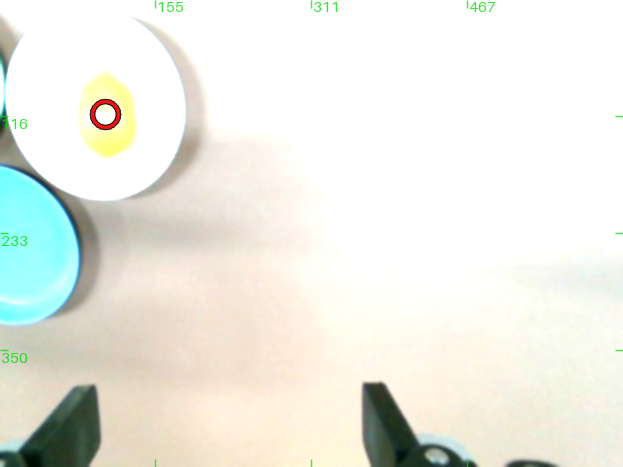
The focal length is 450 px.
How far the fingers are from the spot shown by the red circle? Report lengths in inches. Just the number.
14.1
